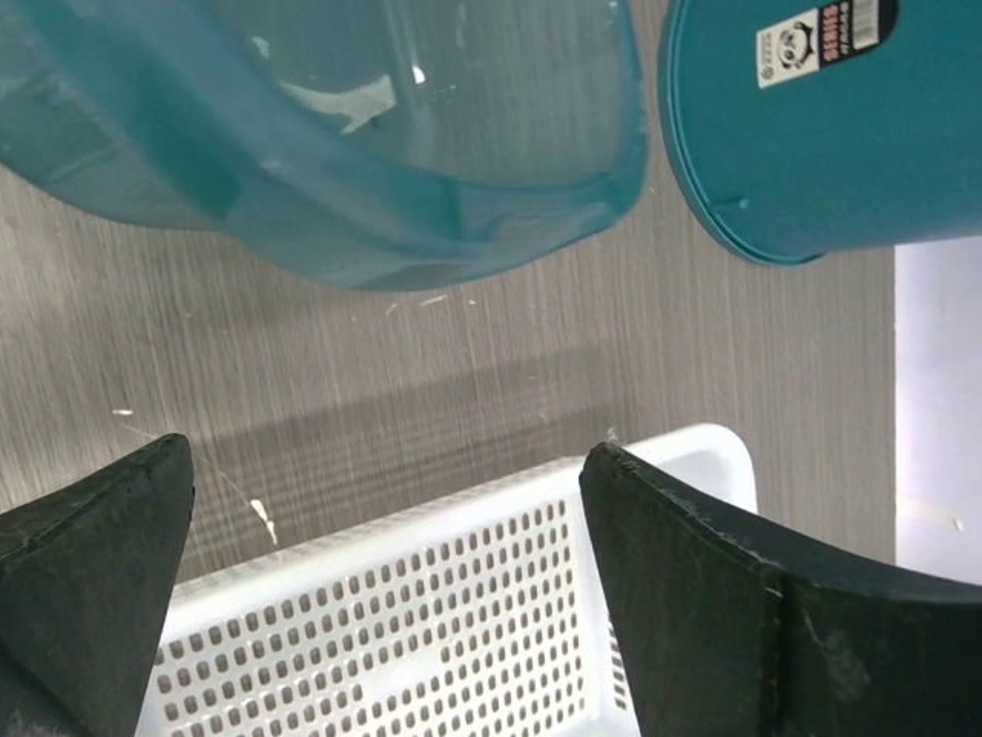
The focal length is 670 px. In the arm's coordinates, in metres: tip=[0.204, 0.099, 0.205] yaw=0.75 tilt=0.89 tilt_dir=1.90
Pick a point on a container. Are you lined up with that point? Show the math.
Container: at (418, 625)
Spot straight below the gripper: (208, 382)
Gap right in the picture: about 0.114 m
Gap up in the picture: about -0.146 m
Picture right, in the arm's axes = (cos(yaw), sin(yaw)) = (cos(0.75), sin(0.75)) = (0.732, 0.682)
Picture up, in the arm's axes = (-sin(yaw), cos(yaw)) = (-0.682, 0.732)
Move = gap right * picture right + gap up * picture up = 0.114 * (0.732, 0.682) + (-0.146) * (-0.682, 0.732) = (0.183, -0.029) m
Target = tip + move = (0.204, 0.099) + (0.183, -0.029) = (0.387, 0.070) m
Length of the move = sqrt(0.183^2 + (-0.029)^2) = 0.185 m
Lined up (within 0.02 m)? 0.185 >= 0.02, so no
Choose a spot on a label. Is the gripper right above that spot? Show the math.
Label: at (792, 60)
Spot straight below the gripper: (208, 382)
Gap right in the picture: about 0.290 m
Gap up in the picture: about 0.169 m
Picture right, in the arm's axes = (cos(yaw), sin(yaw)) = (cos(0.75), sin(0.75)) = (0.732, 0.682)
Picture up, in the arm's axes = (-sin(yaw), cos(yaw)) = (-0.682, 0.732)
Move = gap right * picture right + gap up * picture up = 0.290 * (0.732, 0.682) + 0.169 * (-0.682, 0.732) = (0.097, 0.321) m
Target = tip + move = (0.204, 0.099) + (0.097, 0.321) = (0.301, 0.420) m
Length of the move = sqrt(0.097^2 + 0.321^2) = 0.335 m
Lined up (within 0.02 m)? 0.335 >= 0.02, so no
